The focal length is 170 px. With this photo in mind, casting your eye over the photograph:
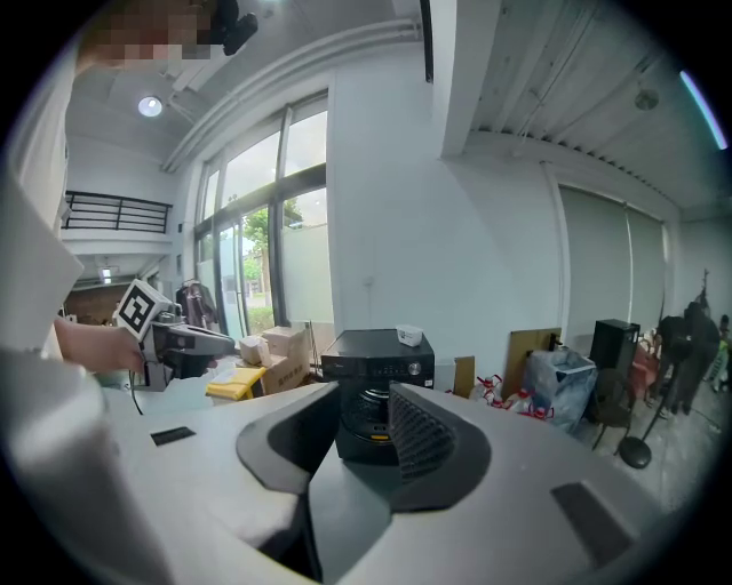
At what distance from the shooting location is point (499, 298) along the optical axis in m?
1.375

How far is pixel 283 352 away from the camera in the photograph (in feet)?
5.833

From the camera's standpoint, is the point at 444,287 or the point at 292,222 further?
the point at 292,222

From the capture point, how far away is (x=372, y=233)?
63.45 inches

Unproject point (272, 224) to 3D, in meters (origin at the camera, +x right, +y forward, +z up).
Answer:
(-1.346, 2.212, 1.027)

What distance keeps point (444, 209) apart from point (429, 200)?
0.536ft

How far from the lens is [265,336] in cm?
188.9

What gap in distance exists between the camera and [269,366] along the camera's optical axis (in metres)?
1.515

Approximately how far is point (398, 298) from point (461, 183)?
1280 millimetres

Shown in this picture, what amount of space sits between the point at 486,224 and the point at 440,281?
27.61 inches

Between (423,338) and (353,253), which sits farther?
(353,253)

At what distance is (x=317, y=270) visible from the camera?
2.163 meters

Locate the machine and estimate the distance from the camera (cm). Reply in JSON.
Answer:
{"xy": [378, 362], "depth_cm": 83.6}

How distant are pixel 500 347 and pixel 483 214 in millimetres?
1289

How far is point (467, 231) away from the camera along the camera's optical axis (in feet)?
4.582

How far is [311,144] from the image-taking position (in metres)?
2.027

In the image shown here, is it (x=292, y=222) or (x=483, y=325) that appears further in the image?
(x=292, y=222)

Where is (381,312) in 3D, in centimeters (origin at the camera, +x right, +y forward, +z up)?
(14.6, 166.0, -16.3)
